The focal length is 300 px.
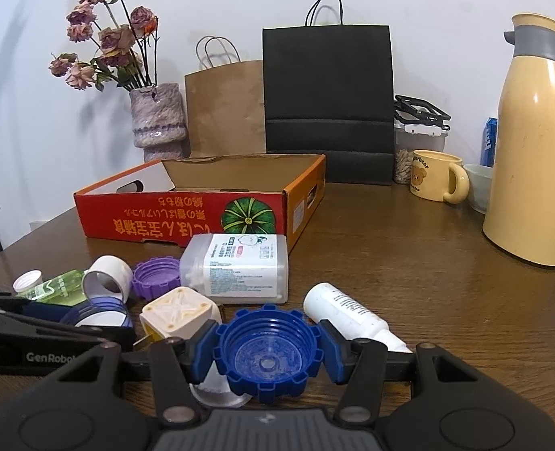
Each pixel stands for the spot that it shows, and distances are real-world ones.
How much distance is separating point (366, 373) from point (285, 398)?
0.098m

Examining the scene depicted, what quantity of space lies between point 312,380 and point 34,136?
129.7 centimetres

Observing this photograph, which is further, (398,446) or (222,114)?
(222,114)

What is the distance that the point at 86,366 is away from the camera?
67mm

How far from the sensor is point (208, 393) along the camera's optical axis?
13.9 cm

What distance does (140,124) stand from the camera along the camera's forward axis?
0.623 m

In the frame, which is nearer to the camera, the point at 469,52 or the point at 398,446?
the point at 398,446

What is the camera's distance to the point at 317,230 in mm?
371

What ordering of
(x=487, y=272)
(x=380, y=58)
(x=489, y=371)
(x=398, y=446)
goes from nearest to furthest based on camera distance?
(x=398, y=446), (x=489, y=371), (x=487, y=272), (x=380, y=58)

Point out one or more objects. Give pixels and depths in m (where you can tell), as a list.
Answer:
- table [429,287]: 0.246 m
- clear wipes container [241,273]
- plug adapter [179,317]: 0.175 m
- blue cap [268,362]: 0.123 m
- white spray bottle [342,313]: 0.183 m
- red cardboard box [187,219]: 0.318 m

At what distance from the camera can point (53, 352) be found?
0.097 m

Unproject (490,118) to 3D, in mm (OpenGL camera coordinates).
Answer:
(492, 262, -533)

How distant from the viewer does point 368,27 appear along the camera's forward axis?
463mm

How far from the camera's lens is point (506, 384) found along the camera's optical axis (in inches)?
5.28

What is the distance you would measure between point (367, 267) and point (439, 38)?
0.600 metres

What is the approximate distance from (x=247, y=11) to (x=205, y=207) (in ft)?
1.893

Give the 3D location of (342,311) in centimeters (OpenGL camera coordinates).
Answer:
(4.3, -5.5, -18.5)

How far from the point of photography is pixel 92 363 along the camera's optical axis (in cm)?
6.9
